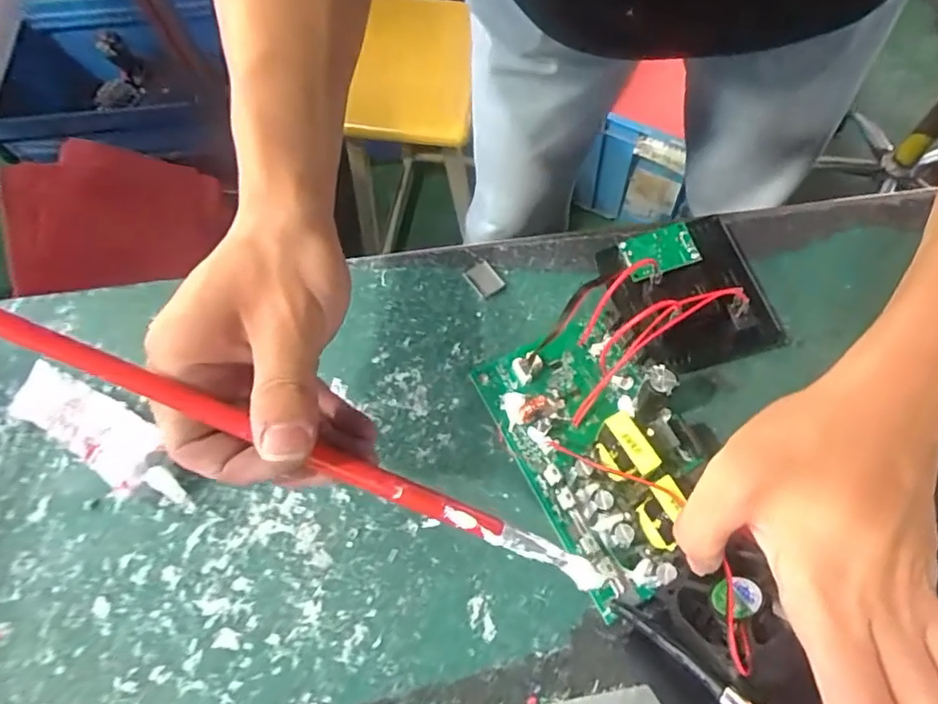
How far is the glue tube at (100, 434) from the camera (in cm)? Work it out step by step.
Endpoints: (24, 381), (193, 507)
Actual size ~ 11.4 cm
Size in the image = sqrt((193 - 24)**2 + (507 - 381)**2) = 211 px
Focal length ~ 550 px
Distance = focal length * actual size / size in the image = 550 * 11.4 / 211 = 29.7 cm
